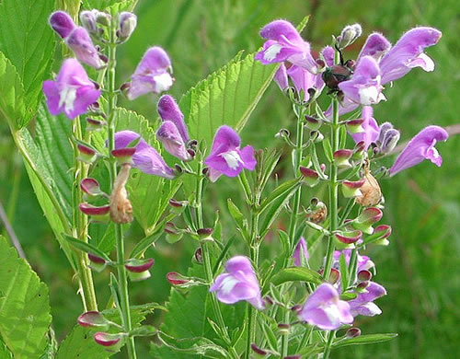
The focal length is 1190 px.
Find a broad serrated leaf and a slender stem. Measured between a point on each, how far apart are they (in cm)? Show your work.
Broad serrated leaf: pixel (139, 181), depth ≈ 43.4 cm
Slender stem: pixel (333, 185), depth ≈ 40.2 cm
Gap in the image plane ≈ 6.8 cm
Depth gap = 43.4 - 40.2 = 3.2 cm
Straight-line distance = √(gap in the image plane² + depth gap²) = √(6.8² + 3.2²) = 7.5 cm
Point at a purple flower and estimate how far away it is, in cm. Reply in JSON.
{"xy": [409, 53], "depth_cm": 43.8}
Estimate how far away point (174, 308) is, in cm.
45.8
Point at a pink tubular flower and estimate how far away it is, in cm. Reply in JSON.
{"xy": [70, 90], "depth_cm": 36.5}
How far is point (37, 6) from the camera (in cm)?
43.3
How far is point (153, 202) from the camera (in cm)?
43.0
